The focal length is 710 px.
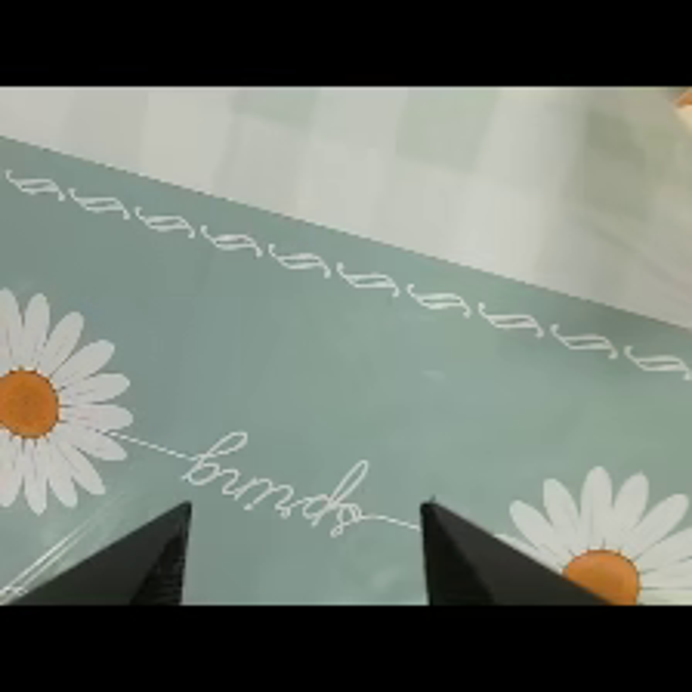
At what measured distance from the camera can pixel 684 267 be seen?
0.325 meters

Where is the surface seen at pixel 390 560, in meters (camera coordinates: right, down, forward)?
(0.047, 0.092, 0.370)

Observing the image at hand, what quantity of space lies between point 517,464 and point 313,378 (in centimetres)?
11.0

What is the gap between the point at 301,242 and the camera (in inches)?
13.68

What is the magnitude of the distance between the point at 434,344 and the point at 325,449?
77 millimetres

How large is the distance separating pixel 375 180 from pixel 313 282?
0.057 m

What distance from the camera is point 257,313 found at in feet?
1.173

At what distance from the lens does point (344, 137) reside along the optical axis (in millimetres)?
335

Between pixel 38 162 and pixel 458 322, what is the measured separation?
22.6cm

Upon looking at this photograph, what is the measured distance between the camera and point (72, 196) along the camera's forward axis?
1.183 feet

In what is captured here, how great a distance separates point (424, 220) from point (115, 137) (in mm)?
157

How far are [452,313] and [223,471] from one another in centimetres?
14.4

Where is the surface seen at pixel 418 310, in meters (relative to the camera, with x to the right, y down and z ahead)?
(0.058, -0.036, 0.345)

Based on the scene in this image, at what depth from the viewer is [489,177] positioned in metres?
0.329

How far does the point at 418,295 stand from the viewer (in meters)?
0.344

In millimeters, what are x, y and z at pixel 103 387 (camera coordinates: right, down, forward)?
(-105, 2, 379)

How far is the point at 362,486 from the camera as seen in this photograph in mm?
365

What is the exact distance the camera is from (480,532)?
171 millimetres
